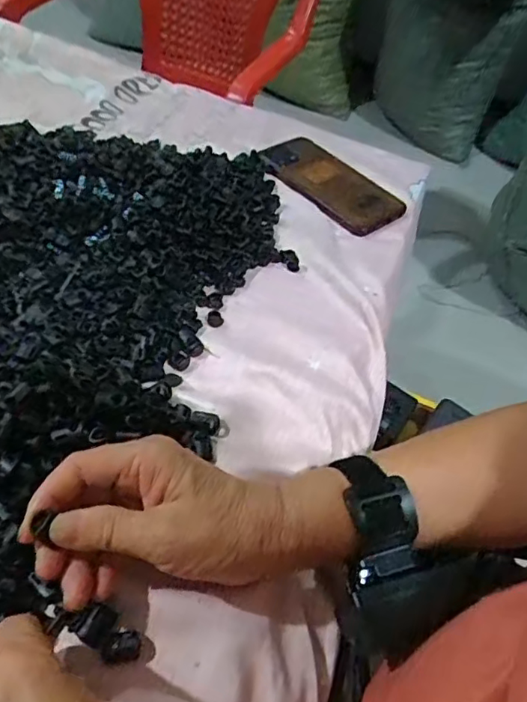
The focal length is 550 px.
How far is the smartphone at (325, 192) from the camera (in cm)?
59.1
